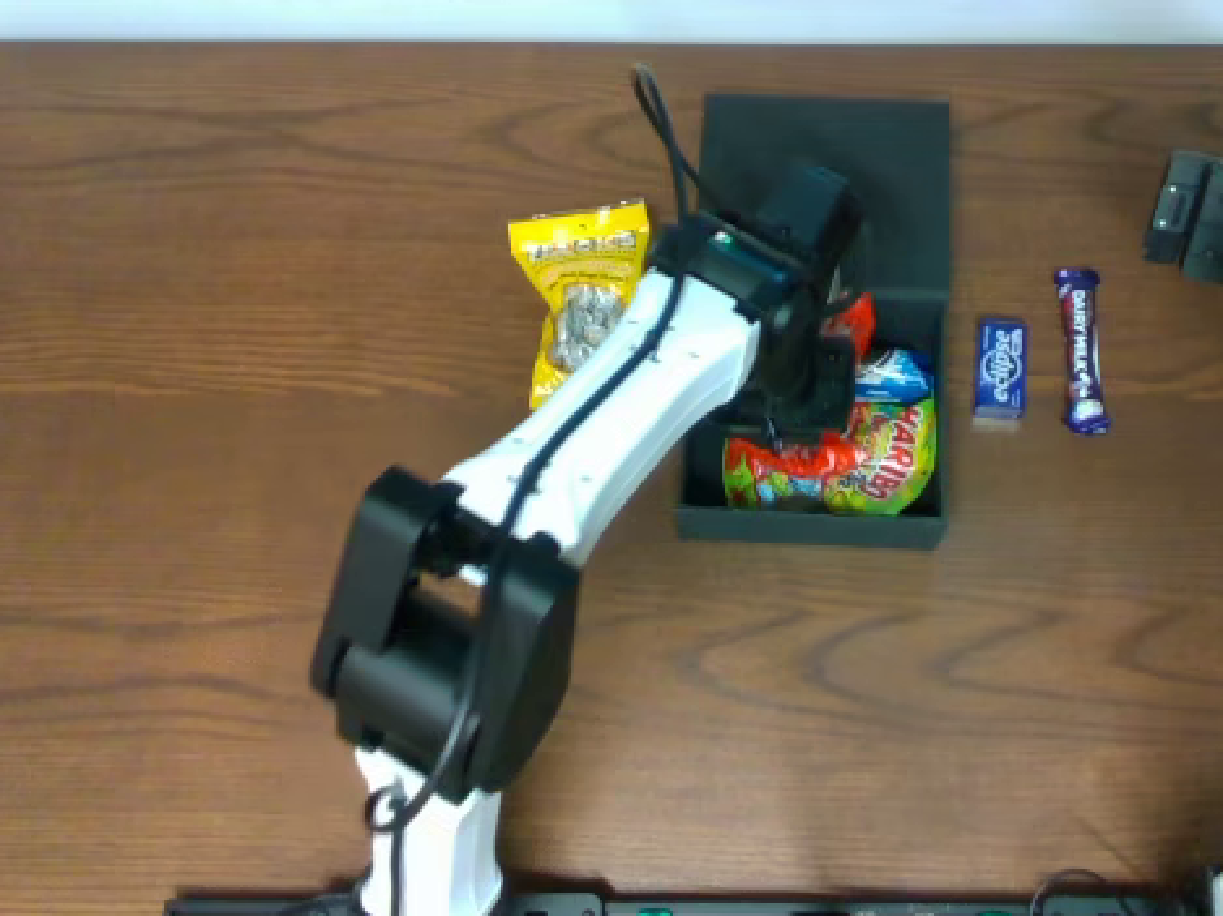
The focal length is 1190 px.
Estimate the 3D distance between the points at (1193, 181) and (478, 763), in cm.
51.7
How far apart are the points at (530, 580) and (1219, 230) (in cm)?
46.1
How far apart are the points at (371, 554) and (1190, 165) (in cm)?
51.0
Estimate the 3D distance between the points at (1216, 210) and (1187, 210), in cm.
2.4
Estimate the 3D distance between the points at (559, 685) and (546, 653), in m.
0.05
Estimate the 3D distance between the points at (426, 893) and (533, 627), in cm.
23.5
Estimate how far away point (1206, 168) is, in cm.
70.0
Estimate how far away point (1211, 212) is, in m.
0.69
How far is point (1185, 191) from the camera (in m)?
0.71
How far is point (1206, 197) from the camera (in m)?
0.69
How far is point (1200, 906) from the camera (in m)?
0.70
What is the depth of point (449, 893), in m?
0.63
